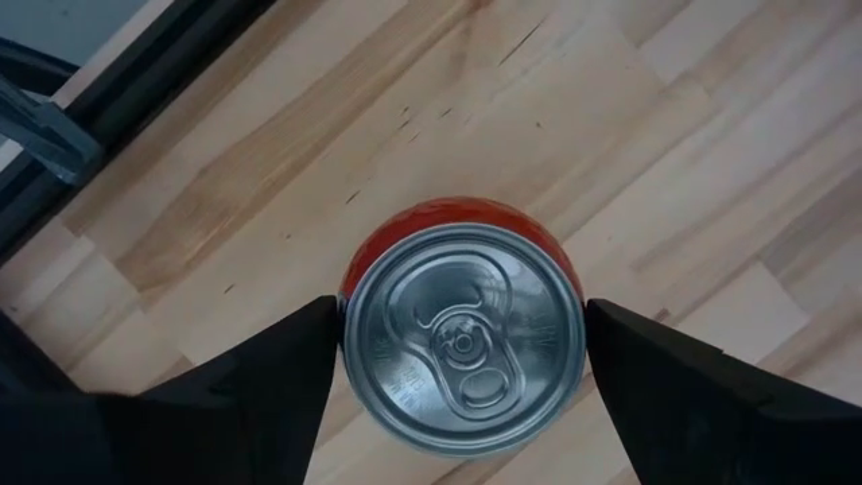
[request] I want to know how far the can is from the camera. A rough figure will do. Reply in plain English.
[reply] From the lens, the can is about 4 in away.
